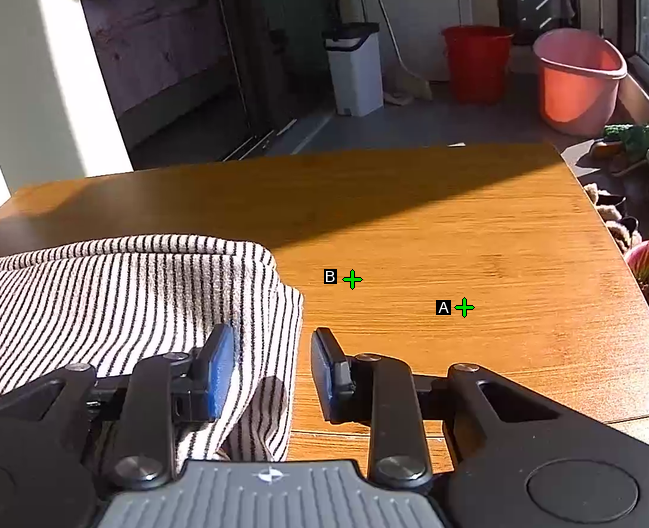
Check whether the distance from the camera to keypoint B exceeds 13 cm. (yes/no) yes
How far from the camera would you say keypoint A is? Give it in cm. 22.1
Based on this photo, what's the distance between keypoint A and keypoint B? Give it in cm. 6.5
